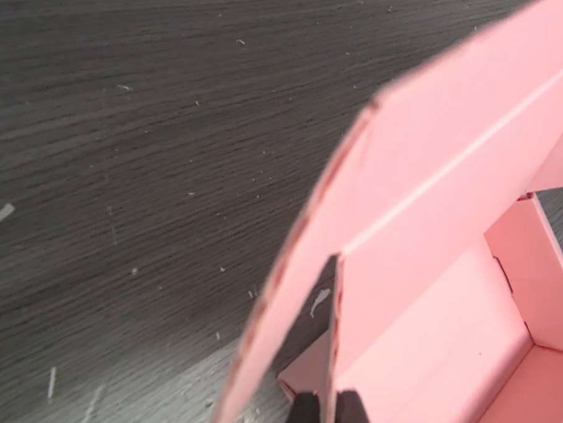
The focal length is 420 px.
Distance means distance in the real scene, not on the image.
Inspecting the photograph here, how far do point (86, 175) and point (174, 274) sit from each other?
0.162ft

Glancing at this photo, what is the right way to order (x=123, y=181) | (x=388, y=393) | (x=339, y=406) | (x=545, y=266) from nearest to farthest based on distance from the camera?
(x=339, y=406), (x=123, y=181), (x=388, y=393), (x=545, y=266)

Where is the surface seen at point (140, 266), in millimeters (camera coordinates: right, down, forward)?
(-54, 20, 173)

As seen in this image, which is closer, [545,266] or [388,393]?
[388,393]

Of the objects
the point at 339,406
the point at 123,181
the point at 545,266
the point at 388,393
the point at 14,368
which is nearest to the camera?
the point at 339,406

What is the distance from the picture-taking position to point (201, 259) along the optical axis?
0.605ft

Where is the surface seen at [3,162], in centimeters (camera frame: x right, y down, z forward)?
(-9.6, -1.7, 15.5)

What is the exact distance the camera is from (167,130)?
0.184 metres

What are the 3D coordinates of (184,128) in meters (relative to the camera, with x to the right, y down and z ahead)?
(-0.042, -0.035, 0.187)

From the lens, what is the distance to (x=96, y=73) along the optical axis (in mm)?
173

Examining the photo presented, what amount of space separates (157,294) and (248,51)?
11.6 centimetres

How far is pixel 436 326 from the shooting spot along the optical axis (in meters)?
0.239

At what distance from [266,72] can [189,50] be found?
0.130 feet

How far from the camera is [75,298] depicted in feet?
0.527

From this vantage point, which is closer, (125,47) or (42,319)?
(42,319)

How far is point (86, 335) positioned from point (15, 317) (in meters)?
0.023

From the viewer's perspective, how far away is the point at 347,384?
0.208 metres

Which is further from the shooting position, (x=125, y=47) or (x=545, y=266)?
(x=545, y=266)

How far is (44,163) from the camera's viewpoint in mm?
161

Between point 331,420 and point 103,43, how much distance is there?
16.0 centimetres

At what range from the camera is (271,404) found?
0.192 metres

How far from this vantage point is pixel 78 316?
0.527ft

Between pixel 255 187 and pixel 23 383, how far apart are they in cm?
10.9
